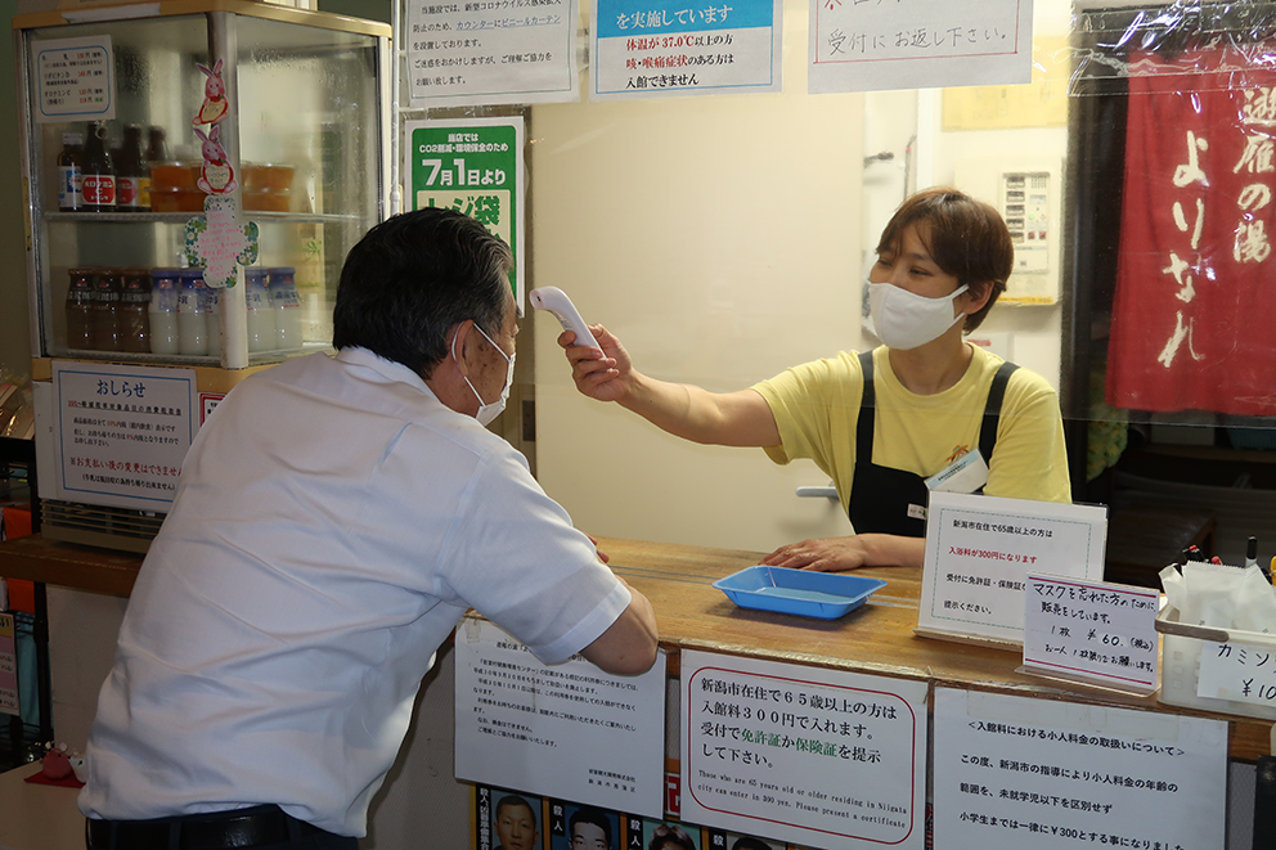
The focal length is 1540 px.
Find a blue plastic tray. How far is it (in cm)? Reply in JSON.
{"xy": [799, 590], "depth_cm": 202.4}
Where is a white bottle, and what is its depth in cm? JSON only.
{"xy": [192, 314], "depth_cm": 250.4}
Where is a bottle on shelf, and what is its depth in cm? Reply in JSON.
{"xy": [98, 171], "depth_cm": 255.4}
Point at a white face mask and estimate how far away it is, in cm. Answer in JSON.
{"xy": [504, 390], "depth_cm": 192.5}
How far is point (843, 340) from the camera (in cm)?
209.4
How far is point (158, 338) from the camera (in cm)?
253.2
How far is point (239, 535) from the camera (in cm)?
166.3
